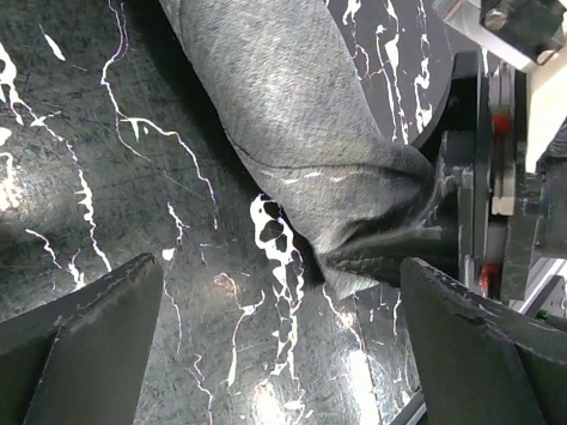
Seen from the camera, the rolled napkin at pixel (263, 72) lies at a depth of 19 cm.
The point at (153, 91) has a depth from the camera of 20 cm.
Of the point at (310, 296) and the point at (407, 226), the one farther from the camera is the point at (310, 296).
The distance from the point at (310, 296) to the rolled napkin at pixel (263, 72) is 14 cm.
